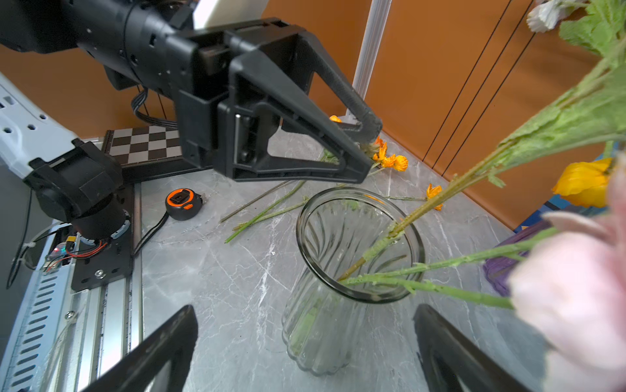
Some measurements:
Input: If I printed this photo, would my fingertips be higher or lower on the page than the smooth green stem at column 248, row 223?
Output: Lower
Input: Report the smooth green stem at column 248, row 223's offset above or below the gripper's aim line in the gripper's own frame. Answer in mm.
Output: Down: 155 mm
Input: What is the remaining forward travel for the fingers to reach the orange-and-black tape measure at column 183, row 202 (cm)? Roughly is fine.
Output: Approx. 29 cm
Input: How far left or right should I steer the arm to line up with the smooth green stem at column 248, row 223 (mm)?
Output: Left: 103 mm
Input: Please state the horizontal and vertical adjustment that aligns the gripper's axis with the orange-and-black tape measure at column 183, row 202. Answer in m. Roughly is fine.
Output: Left: 0.22 m and down: 0.12 m
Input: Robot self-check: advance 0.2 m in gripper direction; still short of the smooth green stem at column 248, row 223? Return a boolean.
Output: True
